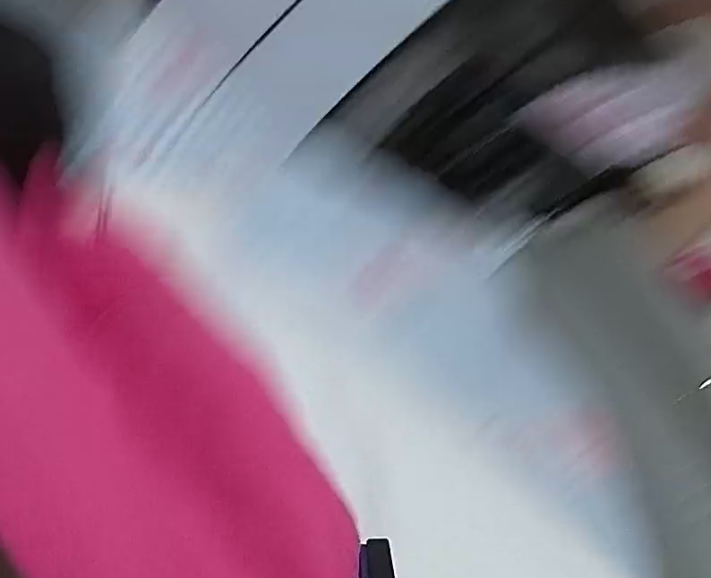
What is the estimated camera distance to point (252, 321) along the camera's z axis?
817mm

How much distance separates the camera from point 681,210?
1.54 meters

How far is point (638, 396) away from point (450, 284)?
2.070 ft

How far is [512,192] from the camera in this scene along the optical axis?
2.41 metres

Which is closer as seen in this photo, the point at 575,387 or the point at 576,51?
the point at 575,387

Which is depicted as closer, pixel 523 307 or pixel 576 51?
pixel 523 307

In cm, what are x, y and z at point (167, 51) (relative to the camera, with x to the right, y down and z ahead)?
(-67.3, -90.9, 183.7)

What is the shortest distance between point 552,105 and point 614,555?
1799 mm

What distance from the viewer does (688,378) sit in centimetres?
110.3

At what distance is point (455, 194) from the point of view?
92.98 inches

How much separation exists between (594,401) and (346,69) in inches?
58.80

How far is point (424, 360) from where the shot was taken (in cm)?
103.6

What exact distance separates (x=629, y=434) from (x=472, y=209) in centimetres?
147.2

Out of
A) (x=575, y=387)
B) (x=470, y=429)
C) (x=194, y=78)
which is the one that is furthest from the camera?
(x=194, y=78)

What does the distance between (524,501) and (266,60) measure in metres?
1.75

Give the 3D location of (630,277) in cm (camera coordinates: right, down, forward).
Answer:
(78.5, -6.6, 145.4)

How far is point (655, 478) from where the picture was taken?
3.207 ft

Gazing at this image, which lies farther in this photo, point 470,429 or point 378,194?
point 378,194

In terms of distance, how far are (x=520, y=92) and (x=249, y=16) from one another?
1.14m

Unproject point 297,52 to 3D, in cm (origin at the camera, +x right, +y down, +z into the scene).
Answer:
(-20.8, -90.2, 194.6)

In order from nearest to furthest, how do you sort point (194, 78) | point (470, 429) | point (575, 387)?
point (470, 429), point (575, 387), point (194, 78)

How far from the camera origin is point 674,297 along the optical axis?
1309mm

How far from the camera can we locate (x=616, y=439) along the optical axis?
3.598 feet
